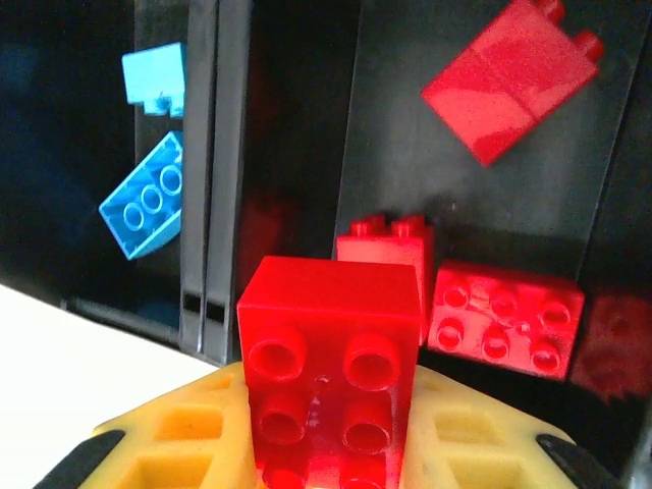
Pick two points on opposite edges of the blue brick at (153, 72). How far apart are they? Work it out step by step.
Physical size ≈ 2.7 cm
Edge pixels: (153, 48), (153, 114)
Size in the image = 114 - 48 = 66 px
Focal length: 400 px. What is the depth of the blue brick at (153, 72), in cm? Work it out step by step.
Depth = focal length * physical size / size in the image = 400 * 2.7 / 66 = 16.4 cm
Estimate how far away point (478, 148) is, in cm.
12.4
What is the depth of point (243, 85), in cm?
10.3
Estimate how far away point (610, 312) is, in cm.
11.8
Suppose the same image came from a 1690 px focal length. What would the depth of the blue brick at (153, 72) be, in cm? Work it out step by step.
Depth = focal length * physical size / size in the image = 1690 * 2.7 / 66 = 69.1 cm
